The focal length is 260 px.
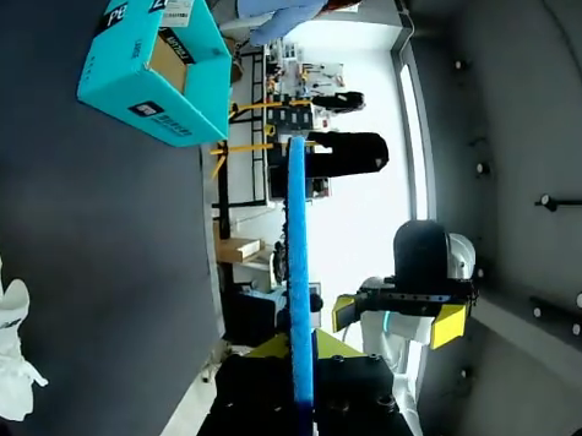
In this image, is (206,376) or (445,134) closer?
(206,376)

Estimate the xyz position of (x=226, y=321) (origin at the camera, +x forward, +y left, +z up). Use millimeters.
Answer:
(1941, 537, -833)

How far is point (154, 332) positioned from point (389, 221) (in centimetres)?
305.8

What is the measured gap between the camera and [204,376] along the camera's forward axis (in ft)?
7.041

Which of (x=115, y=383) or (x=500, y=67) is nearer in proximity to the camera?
(x=115, y=383)

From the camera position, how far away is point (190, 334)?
2.185 feet

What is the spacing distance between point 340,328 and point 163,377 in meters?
0.514

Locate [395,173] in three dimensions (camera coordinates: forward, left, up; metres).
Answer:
(3.124, -1.336, 0.591)

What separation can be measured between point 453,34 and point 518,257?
3.126 meters

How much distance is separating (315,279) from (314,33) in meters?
3.283

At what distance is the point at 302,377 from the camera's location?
0.066 metres

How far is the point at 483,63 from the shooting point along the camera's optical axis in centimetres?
209.3

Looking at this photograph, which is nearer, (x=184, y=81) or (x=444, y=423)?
(x=184, y=81)

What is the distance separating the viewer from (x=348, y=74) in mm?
3181

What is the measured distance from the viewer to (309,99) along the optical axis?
2.633 metres

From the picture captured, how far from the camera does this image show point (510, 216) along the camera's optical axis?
2092 millimetres

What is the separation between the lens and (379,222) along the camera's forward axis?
3119mm
